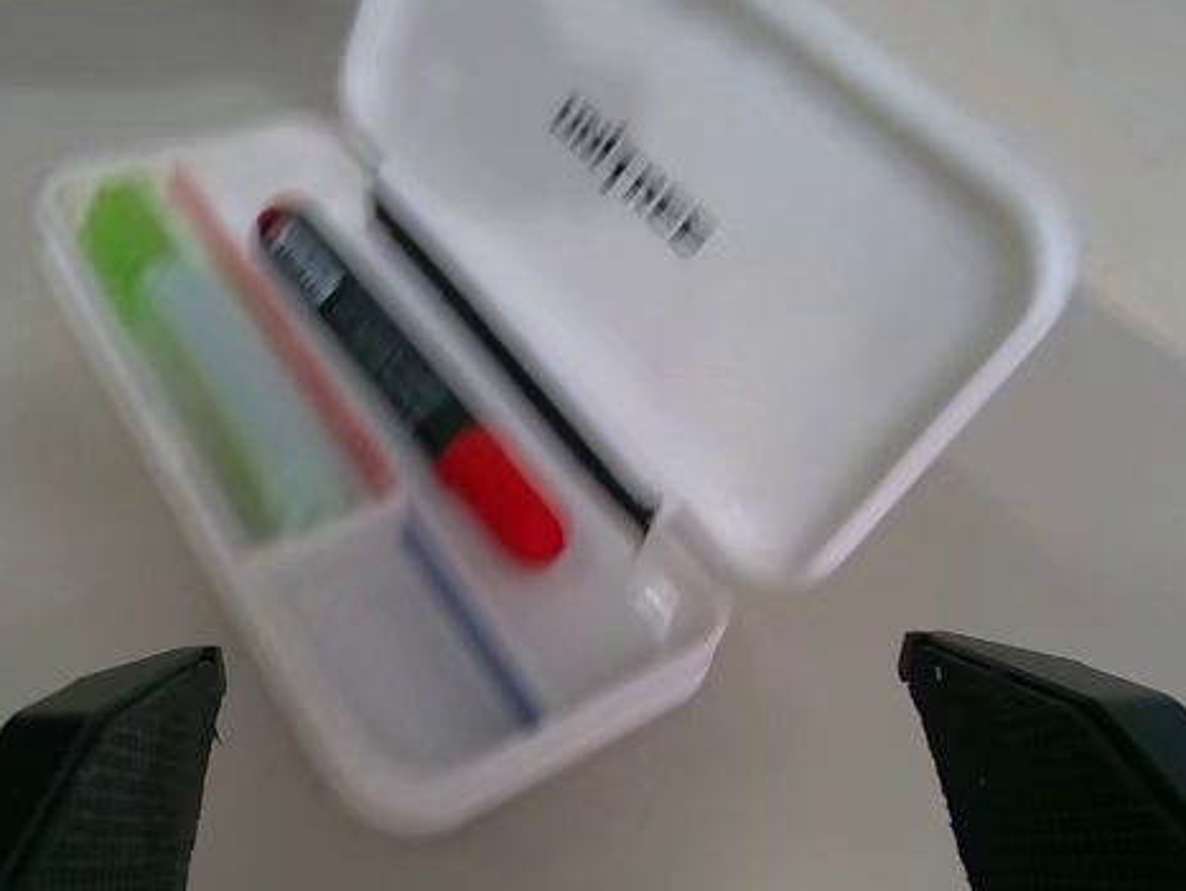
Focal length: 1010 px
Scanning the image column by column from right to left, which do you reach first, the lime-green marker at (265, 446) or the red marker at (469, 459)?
the red marker

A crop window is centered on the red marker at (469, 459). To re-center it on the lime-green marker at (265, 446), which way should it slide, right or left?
left

